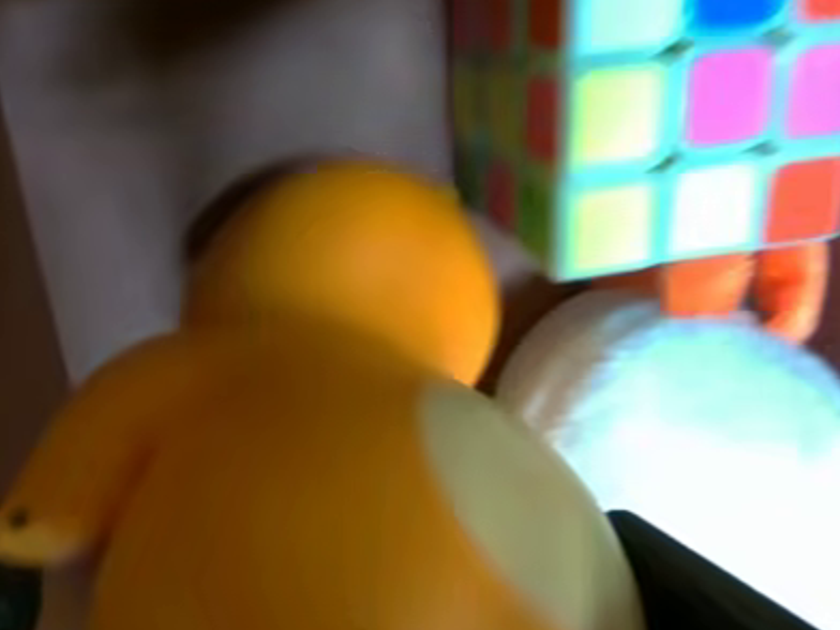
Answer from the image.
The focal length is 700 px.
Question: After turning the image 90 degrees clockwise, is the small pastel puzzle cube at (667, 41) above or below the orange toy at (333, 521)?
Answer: Below.

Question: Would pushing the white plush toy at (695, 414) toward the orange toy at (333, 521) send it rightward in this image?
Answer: No.

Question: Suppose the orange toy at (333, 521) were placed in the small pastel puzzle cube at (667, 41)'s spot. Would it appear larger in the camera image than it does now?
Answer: No.

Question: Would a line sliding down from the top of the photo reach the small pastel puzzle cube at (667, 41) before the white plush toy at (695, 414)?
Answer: Yes.

